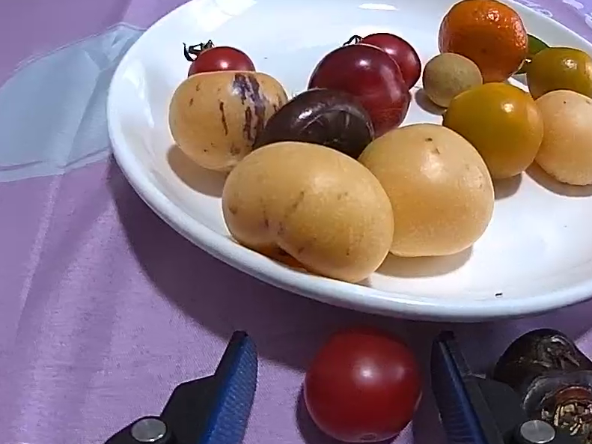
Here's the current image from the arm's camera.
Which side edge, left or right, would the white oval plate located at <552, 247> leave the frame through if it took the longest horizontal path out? left
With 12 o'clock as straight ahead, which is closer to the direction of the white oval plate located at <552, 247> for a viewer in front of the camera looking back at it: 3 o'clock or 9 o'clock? 9 o'clock
